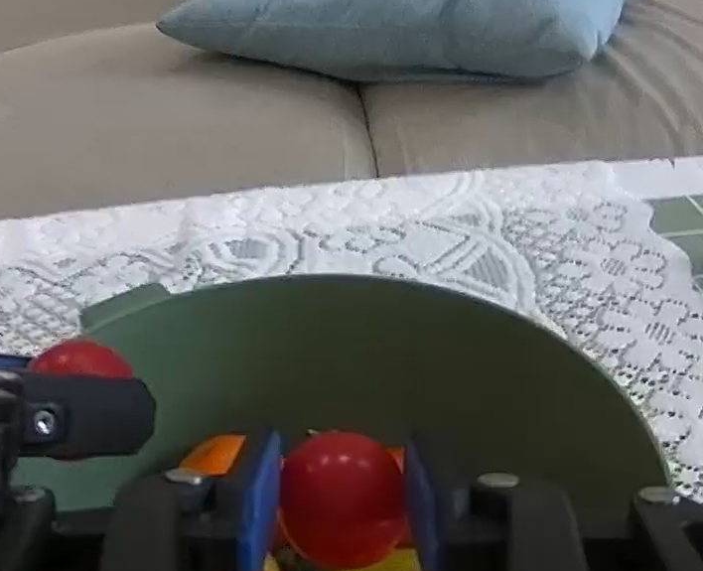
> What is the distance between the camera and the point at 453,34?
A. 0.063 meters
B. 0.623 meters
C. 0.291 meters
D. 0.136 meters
B. 0.623 meters
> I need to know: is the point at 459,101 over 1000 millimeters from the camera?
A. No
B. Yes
A. No
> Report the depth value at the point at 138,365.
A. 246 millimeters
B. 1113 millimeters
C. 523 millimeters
A. 246 millimeters
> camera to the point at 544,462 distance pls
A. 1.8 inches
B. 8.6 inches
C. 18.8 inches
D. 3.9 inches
B. 8.6 inches
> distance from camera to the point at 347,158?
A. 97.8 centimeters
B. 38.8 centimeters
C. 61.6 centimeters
C. 61.6 centimeters
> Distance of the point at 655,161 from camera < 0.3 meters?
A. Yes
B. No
B. No
